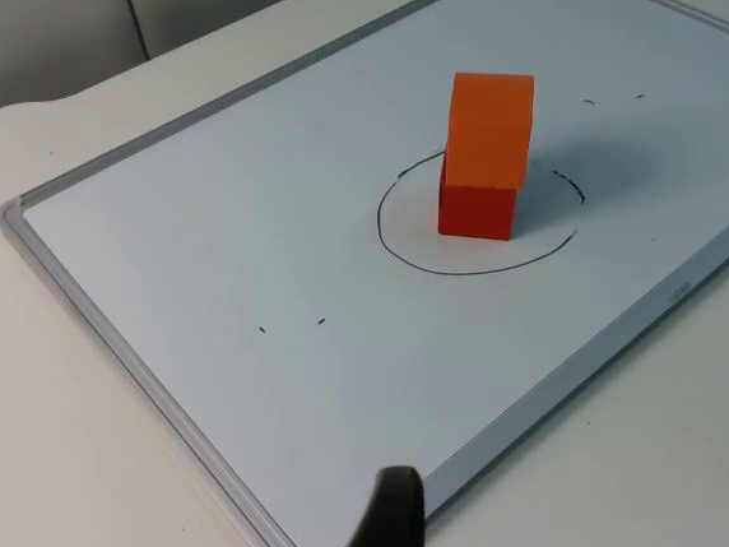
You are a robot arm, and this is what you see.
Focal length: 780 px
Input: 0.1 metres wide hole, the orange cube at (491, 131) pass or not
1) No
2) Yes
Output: 2
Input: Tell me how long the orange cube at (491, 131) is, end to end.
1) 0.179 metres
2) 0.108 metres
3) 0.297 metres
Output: 2
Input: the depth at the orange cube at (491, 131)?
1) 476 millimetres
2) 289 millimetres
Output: 1
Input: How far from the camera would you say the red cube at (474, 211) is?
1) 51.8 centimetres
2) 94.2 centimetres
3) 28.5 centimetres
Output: 1
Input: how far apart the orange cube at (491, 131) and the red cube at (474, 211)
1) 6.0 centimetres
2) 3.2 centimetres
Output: 1
